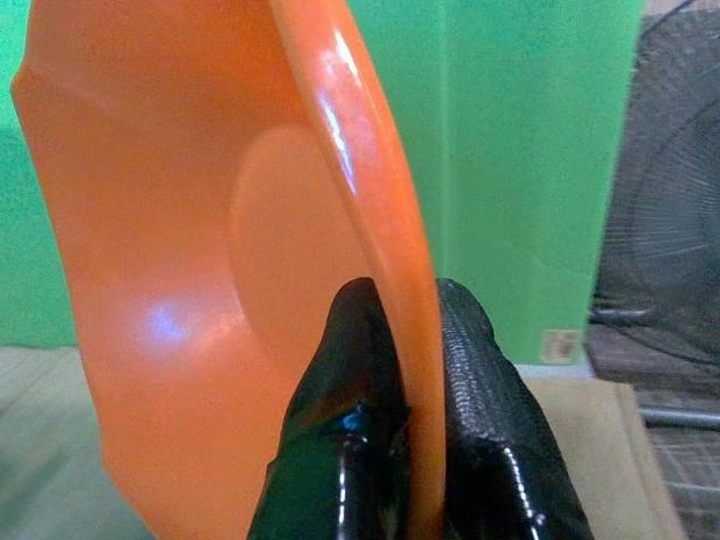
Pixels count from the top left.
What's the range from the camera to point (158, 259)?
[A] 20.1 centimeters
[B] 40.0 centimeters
[A] 20.1 centimeters
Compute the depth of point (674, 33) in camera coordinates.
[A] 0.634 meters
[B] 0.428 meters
[B] 0.428 meters
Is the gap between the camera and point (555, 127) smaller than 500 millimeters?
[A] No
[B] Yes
[B] Yes
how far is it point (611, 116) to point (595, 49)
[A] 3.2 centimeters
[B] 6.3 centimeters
[A] 3.2 centimeters
